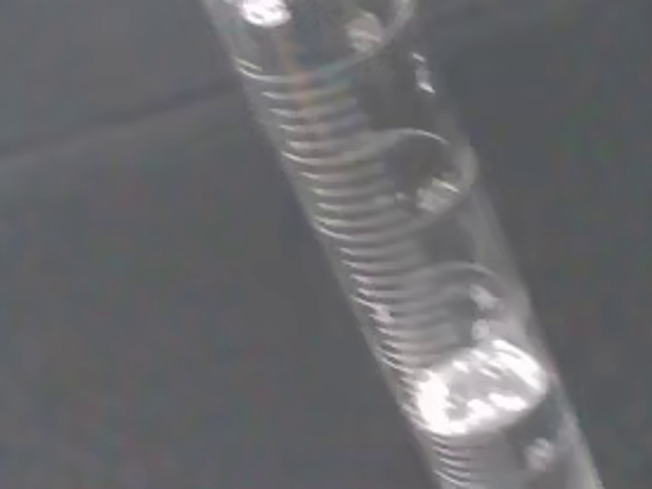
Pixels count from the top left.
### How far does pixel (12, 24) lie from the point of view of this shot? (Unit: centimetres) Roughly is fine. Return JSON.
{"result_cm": 62}

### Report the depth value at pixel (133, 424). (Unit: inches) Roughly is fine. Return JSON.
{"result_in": 16}

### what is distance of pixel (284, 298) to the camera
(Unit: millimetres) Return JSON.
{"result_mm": 413}

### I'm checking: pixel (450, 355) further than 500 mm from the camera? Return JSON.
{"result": false}

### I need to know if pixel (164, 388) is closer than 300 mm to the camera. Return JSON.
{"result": false}

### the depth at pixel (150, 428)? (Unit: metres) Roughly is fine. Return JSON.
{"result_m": 0.39}

